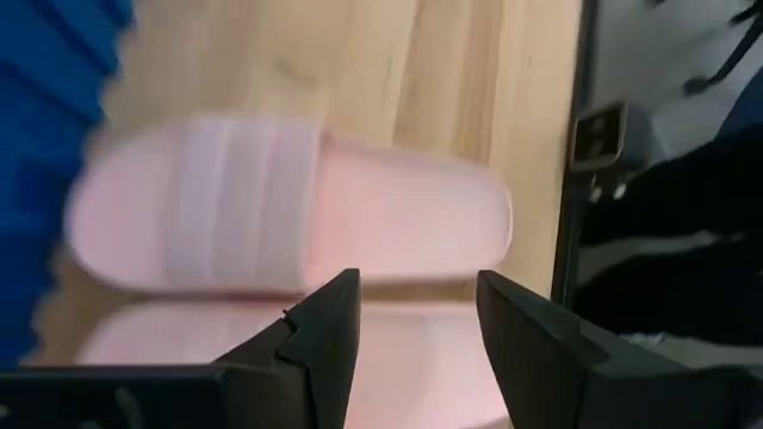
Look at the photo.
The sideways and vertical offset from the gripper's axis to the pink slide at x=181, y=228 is 0.14 m to the left and 0.03 m down.
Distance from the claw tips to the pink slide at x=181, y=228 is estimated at 0.19 m.
